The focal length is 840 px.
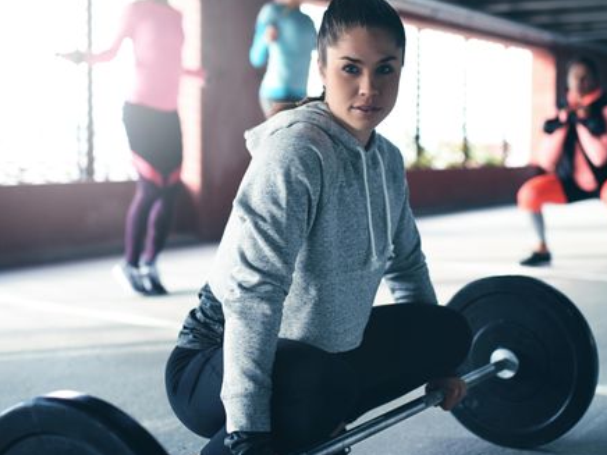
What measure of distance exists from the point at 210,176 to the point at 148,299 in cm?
251

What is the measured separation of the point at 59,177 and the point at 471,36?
19.2ft

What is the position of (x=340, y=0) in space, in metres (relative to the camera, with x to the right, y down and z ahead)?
(0.06, -0.39, 1.44)

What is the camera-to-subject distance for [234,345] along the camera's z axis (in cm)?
127

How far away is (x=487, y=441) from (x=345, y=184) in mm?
942

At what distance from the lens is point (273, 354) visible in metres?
1.30

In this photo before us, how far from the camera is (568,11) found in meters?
9.58

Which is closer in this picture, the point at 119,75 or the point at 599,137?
the point at 599,137

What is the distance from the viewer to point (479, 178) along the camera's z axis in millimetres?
10305

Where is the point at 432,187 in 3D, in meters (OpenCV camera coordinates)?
(1.46, -0.46, 9.37)

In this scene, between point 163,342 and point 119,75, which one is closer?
point 163,342

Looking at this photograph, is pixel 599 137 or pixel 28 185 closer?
pixel 599 137

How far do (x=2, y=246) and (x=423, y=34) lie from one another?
19.0ft

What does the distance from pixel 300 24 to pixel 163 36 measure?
2.48 ft

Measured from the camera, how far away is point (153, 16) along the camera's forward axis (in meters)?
3.94

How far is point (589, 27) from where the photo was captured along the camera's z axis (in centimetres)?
1066

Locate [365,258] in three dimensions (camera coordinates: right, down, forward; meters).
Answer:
(0.11, 0.06, 1.50)

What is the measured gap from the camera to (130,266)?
13.7 feet

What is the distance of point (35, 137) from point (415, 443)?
4297 mm

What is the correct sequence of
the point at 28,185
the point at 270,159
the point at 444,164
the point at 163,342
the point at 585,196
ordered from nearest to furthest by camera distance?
the point at 270,159 < the point at 163,342 < the point at 585,196 < the point at 28,185 < the point at 444,164

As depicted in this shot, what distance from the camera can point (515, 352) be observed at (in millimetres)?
1964

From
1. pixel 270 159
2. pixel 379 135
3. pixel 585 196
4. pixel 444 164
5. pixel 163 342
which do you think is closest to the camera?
pixel 270 159

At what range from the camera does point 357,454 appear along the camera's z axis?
2.04 meters
